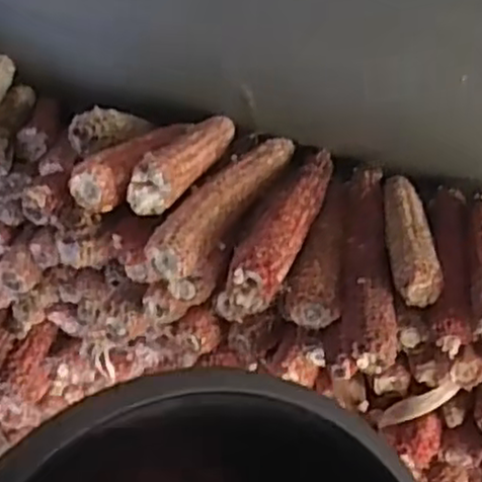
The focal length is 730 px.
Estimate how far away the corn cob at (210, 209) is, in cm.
46.9
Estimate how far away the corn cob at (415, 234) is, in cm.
45.7
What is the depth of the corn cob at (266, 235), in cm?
45.1
